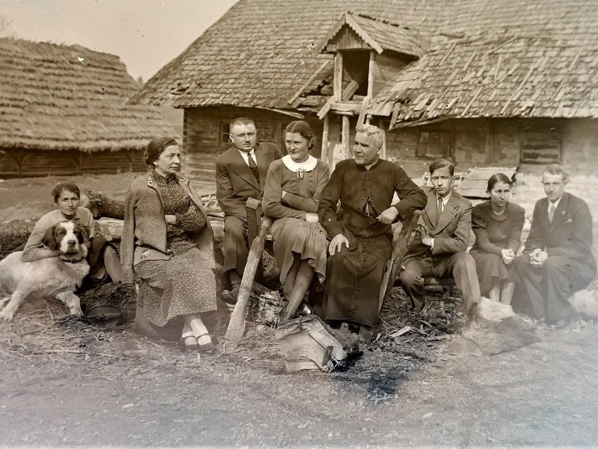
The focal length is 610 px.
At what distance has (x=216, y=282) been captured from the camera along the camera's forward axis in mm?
5729

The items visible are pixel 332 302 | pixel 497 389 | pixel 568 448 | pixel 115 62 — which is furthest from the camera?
pixel 115 62

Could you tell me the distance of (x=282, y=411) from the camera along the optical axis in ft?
12.4

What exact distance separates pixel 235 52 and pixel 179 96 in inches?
78.0

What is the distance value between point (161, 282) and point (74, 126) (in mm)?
14324

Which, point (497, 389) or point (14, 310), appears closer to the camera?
point (497, 389)

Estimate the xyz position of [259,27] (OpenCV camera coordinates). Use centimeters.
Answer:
(-106, -528, 1622)

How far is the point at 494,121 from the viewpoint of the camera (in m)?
12.3

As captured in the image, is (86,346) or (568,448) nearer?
(568,448)

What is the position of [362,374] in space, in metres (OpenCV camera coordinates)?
(0.45, 1.07, 4.32)

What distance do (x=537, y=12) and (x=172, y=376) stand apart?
1219 cm

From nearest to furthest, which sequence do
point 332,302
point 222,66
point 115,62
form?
point 332,302 < point 222,66 < point 115,62

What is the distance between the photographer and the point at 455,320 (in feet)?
17.2

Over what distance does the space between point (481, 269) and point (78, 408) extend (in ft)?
11.4

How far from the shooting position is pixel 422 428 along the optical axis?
11.9 ft

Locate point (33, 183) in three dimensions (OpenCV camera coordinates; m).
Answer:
(-7.25, -1.12, 16.53)

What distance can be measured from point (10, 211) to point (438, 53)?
976 centimetres

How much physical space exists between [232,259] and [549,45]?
9238 mm

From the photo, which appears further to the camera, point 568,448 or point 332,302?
point 332,302

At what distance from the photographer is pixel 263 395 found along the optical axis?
4.02 m

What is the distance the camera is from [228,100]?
45.7ft

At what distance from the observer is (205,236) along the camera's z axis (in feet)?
17.2

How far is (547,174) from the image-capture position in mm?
5454
